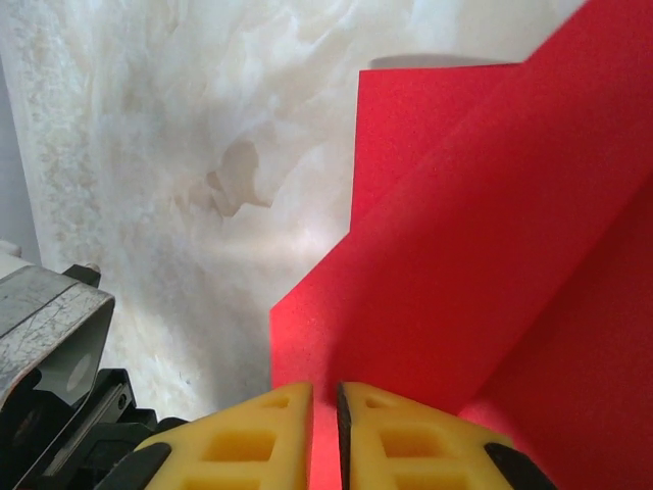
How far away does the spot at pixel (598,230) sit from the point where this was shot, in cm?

The spot at pixel (598,230) is at a depth of 7.3cm.

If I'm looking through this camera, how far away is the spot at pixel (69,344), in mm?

In camera coordinates, the spot at pixel (69,344) has a depth of 96mm.

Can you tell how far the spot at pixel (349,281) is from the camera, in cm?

The z-distance from the camera to the spot at pixel (349,281) is 9.5cm.

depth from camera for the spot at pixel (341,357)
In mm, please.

The spot at pixel (341,357) has a depth from the camera of 99mm.

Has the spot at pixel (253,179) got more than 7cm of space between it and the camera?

Yes

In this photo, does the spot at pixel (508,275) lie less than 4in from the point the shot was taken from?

Yes

